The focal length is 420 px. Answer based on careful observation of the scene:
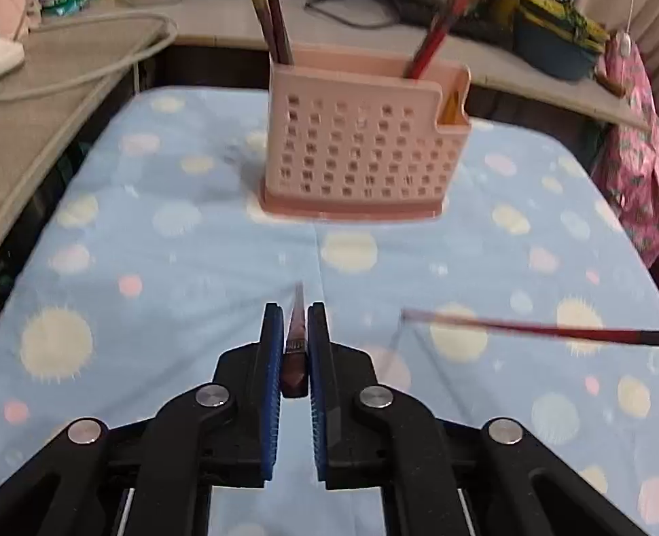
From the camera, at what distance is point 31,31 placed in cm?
47.0

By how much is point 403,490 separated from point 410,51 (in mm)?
748

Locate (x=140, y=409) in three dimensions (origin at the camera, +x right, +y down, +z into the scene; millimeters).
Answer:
(-124, 100, 251)

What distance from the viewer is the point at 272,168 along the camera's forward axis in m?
0.357

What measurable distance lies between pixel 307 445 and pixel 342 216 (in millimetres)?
217

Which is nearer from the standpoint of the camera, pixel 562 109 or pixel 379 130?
pixel 379 130

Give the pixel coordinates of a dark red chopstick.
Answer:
[295, 350]

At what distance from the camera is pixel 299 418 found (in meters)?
0.271

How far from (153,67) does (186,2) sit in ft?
0.522

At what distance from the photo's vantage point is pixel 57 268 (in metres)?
0.303

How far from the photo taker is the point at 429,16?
759 millimetres

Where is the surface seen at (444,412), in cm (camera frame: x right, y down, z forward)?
(8.5, 10.8, 28.7)

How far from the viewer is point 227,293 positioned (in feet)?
1.064

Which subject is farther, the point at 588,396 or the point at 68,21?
the point at 68,21

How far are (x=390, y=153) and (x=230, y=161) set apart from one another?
18.0cm

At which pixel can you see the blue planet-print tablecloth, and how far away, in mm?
(172,282), 321 mm

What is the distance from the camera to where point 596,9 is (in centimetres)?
89.2

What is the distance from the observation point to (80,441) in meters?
0.064

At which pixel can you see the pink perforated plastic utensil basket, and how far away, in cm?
(359, 156), 34.8 cm

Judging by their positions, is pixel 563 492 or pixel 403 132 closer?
pixel 563 492
